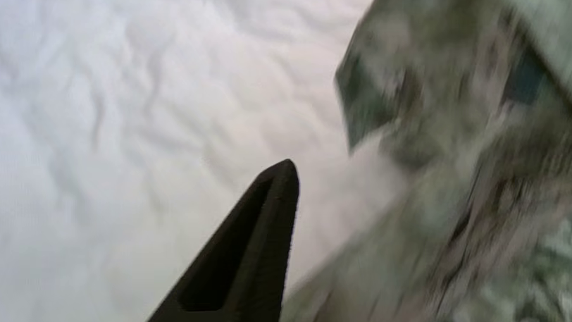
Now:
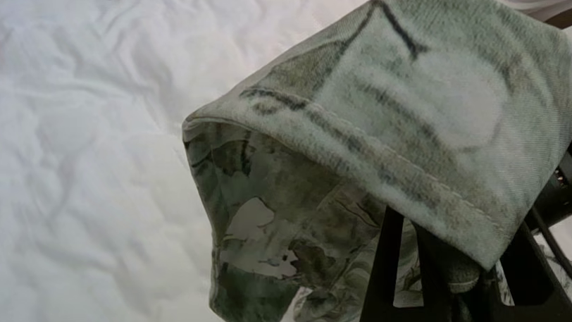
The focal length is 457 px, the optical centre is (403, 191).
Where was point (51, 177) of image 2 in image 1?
[142, 73]
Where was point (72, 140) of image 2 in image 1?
[155, 39]
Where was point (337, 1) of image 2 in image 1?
out of view
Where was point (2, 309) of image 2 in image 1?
[118, 183]
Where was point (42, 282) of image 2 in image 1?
[146, 161]
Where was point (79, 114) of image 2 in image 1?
[159, 15]
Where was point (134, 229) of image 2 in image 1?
[216, 116]
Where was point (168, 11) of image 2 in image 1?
out of view
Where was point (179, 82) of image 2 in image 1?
out of view
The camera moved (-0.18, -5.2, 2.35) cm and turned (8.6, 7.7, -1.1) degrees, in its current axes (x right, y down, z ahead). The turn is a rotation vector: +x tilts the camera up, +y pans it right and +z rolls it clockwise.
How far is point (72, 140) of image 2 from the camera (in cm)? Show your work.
Match in image 1: (155, 39)
Lens distortion: small
With the camera's turn undone = (155, 39) rotated by (-8.6, -7.7, 1.1) degrees = (84, 97)
Parallax in y = 97 - 140 = -43 px
Pixels from centre = 97 - 191 = -94 px
Depth = (focal length × move down - pixels from centre × move ahead) / parallax = (457 × (-5.2) - (-94) × 2.35) / (-43) = (-2376.4 - (-220.9)) / (-43) = -2155.5 / (-43) = 50.1 cm
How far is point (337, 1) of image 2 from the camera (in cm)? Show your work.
Match in image 1: out of view, so can't triangulate
Depth by eye ≈ 72.0 cm
